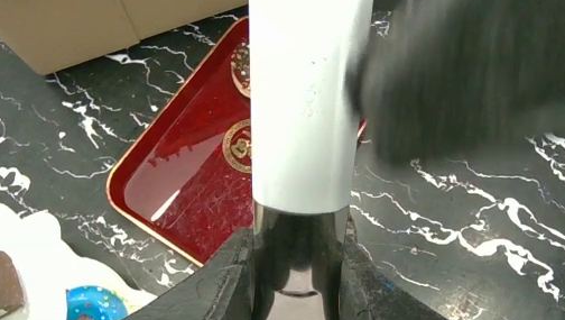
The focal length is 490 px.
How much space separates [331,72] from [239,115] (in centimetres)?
37.8

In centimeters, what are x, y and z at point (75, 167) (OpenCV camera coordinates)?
(-19.3, 0.8, 46.1)

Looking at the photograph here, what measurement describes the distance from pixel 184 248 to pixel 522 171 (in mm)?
321

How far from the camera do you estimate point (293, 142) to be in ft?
0.347

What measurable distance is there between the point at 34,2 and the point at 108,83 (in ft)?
0.354

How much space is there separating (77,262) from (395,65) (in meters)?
0.413

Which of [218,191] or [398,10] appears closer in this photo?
[218,191]

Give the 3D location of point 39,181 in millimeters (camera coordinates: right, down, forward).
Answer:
(-224, 20, 456)

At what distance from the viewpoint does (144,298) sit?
1.293ft

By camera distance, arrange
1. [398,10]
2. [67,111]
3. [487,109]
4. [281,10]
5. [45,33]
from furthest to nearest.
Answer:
1. [398,10]
2. [67,111]
3. [45,33]
4. [281,10]
5. [487,109]

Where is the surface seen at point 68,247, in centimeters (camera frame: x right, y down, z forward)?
(-18.8, 7.7, 43.1)

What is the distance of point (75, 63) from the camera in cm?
48.9

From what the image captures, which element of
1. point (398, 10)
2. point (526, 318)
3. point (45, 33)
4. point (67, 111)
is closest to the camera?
point (526, 318)

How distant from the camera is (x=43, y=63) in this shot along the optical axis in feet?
1.547

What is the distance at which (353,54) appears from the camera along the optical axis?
0.101m

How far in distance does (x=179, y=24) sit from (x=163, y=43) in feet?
0.090

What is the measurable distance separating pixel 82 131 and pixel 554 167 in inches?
17.81

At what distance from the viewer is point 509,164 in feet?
1.479

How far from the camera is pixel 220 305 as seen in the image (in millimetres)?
88

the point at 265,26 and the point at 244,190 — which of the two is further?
the point at 244,190

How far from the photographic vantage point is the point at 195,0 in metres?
0.478

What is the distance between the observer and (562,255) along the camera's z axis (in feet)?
1.365
